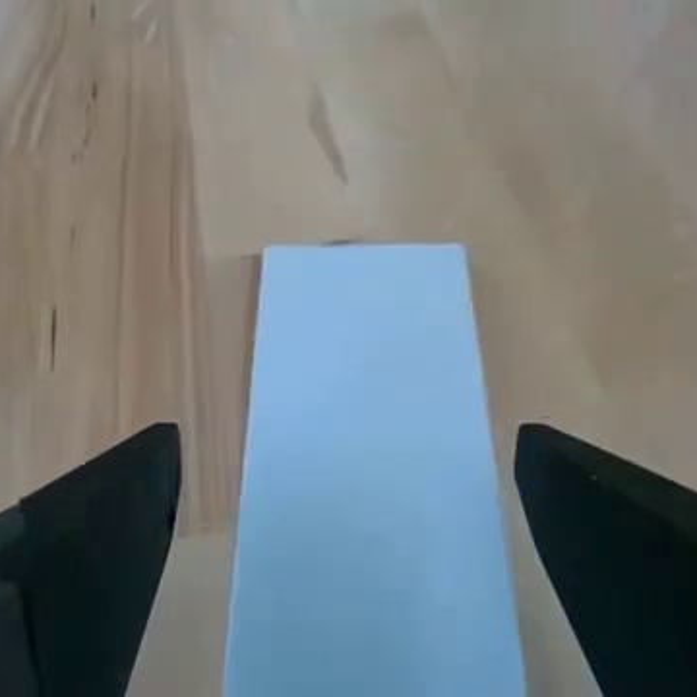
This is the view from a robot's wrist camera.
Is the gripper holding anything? No, there are visible gaps between its fingers and the object between them.
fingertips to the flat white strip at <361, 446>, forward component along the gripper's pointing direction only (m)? ~0.018 meters
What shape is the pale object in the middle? It is a long rectangular block.
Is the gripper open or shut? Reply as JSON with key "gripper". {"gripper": "open"}
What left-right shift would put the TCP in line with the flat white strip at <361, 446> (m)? Right 0.002 meters
